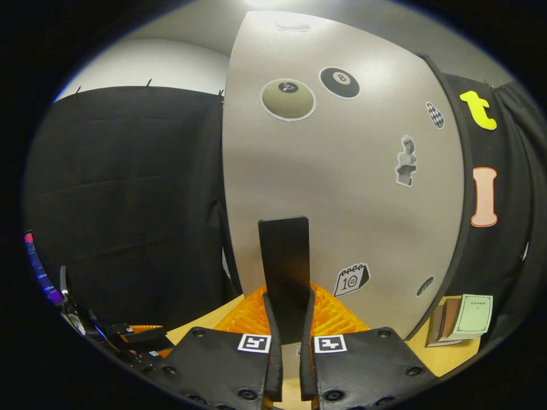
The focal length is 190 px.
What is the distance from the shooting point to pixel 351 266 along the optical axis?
0.139 meters

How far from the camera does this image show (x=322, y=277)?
141mm

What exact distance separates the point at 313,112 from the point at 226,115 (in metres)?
0.065

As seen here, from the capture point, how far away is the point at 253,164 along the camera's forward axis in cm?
12.6

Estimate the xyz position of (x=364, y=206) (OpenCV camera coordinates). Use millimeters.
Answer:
(71, 1, 130)

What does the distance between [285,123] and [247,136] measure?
30mm

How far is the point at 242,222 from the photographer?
0.131 m

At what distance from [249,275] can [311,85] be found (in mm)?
177

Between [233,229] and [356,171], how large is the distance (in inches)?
4.08

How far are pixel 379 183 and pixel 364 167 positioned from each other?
0.78 inches

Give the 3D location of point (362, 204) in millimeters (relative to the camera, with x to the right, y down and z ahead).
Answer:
(68, -1, 130)

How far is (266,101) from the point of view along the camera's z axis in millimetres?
119

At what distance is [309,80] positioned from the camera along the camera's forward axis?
4.44 inches

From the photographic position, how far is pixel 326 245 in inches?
5.33

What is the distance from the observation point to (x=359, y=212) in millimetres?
130

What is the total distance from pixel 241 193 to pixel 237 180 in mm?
11

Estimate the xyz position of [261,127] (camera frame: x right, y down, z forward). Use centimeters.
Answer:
(-1.0, -6.3, 12.2)

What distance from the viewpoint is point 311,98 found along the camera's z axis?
0.116 meters
